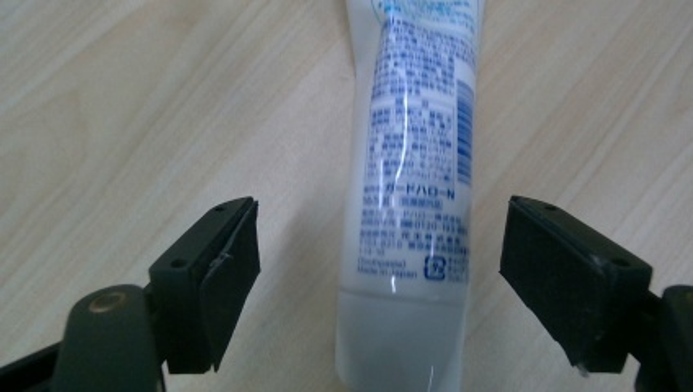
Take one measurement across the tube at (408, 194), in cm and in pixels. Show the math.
Physical size ~ 3.5 cm
Edges: (350, 193), (471, 197)
Apparent size = sqrt((471 - 350)**2 + (197 - 193)**2) = 121 px
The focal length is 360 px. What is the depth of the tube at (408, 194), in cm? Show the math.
Depth = focal length * physical size / apparent size = 360 * 3.5 / 121 = 10.4 cm
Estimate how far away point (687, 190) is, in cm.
13.8
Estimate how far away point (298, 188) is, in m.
0.136
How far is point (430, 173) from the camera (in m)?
0.097
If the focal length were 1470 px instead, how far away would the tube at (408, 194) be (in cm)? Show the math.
Depth = focal length * physical size / apparent size = 1470 * 3.5 / 121 = 42.5 cm
